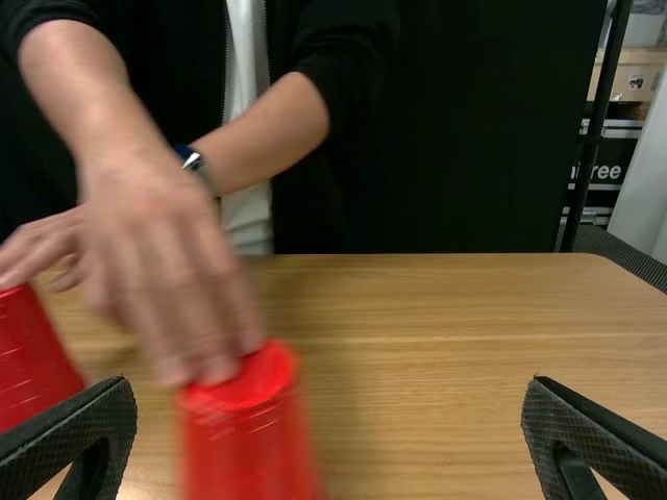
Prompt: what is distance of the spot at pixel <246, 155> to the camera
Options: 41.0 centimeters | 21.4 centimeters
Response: 41.0 centimeters

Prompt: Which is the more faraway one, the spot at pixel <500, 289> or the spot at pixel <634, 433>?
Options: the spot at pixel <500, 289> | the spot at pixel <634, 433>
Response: the spot at pixel <500, 289>

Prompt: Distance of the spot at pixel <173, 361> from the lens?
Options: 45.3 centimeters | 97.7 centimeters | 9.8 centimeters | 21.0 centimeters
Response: 21.0 centimeters

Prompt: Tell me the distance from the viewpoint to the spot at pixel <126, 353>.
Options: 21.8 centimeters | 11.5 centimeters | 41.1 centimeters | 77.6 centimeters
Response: 41.1 centimeters

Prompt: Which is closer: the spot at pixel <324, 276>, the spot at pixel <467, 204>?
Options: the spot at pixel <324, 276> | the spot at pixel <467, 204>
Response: the spot at pixel <324, 276>

